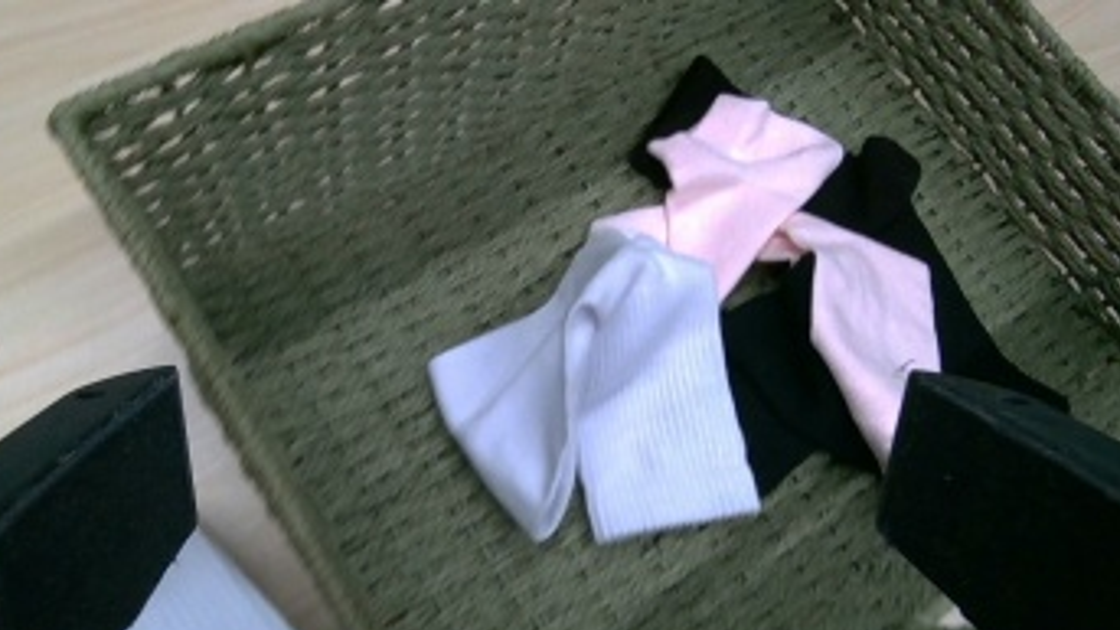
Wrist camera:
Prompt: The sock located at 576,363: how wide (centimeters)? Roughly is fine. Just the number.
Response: 12

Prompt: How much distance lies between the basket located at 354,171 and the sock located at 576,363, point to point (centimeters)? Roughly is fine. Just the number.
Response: 12

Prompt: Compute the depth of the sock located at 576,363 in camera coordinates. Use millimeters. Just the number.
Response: 251

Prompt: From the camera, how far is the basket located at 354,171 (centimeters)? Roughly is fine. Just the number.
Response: 29

